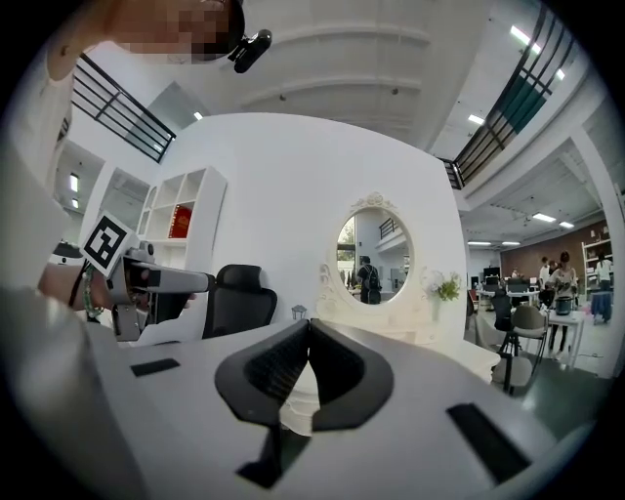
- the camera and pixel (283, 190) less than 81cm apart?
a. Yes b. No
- b. No
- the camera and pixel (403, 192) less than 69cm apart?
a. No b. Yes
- a. No
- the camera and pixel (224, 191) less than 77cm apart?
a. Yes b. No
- b. No
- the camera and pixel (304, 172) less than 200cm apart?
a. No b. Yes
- b. Yes
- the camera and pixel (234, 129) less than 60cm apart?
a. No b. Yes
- a. No
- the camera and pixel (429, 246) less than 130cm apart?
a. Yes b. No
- a. Yes
